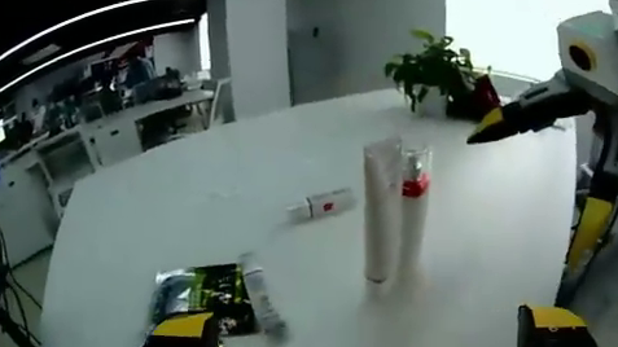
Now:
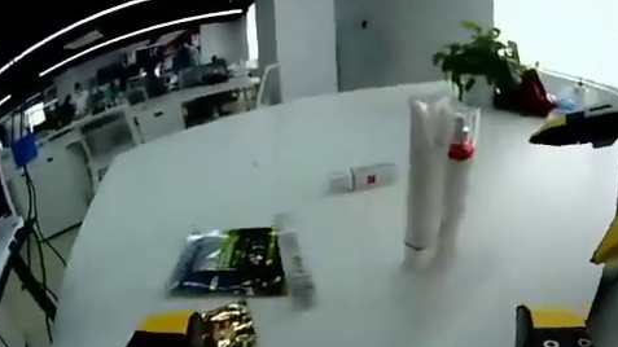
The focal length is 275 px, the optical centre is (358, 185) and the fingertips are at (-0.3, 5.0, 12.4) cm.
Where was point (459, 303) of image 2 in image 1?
[424, 329]
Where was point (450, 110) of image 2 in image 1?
[403, 151]
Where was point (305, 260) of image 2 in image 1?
[272, 298]
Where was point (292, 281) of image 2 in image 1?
[262, 321]
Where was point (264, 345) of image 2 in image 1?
out of view
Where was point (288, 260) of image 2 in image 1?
[256, 300]
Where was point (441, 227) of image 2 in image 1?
[399, 259]
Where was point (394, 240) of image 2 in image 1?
[355, 271]
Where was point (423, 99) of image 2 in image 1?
[377, 147]
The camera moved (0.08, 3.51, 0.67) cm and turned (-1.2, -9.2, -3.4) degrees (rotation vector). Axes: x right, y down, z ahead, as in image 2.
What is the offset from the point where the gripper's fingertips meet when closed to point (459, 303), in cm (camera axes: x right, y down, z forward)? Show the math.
In image 1: (424, 329)
Lens distortion: too large to triangulate
Estimated depth: about 24.3 cm
Right of the camera: about 10.0 cm
Down from the camera: about 11.8 cm
From the fingertips = (right, down, depth) - fingertips = (10.0, 11.8, 24.3) - (-0.3, 5.0, 12.4) = (10.3, 6.8, 11.9) cm
Between the fingers? no
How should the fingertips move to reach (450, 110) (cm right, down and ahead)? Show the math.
In image 1: (403, 151)
Lens distortion: too large to triangulate
Estimated depth: about 23.8 cm
Right of the camera: about 8.5 cm
Down from the camera: about -6.9 cm
From the fingertips = (right, down, depth) - fingertips = (8.5, -6.9, 23.8) - (-0.3, 5.0, 12.4) = (8.8, -11.9, 11.4) cm
Between the fingers? no
